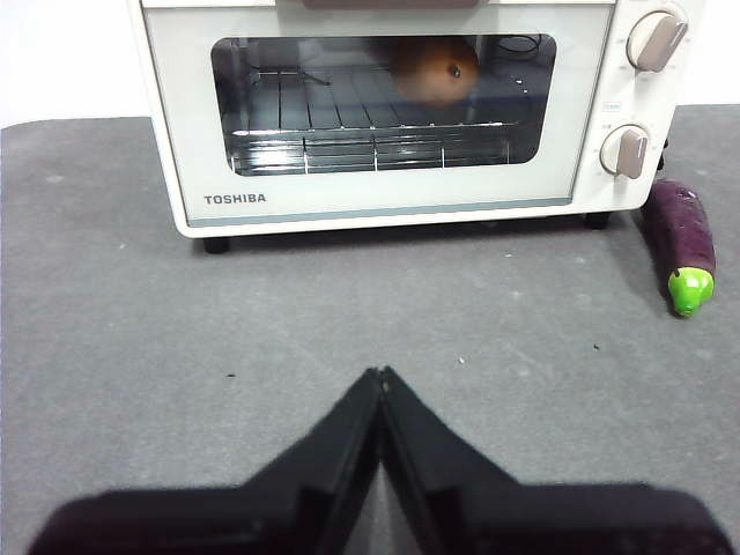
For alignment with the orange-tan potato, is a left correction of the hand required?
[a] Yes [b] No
[b]
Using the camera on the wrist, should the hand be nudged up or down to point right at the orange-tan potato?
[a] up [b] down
[a]
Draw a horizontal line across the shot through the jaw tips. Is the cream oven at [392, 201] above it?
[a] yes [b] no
[a]
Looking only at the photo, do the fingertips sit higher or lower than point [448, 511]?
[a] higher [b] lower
[a]
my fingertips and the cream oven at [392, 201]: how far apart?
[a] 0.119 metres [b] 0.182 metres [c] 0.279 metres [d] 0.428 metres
[c]
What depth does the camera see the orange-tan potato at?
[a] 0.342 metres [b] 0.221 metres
[a]
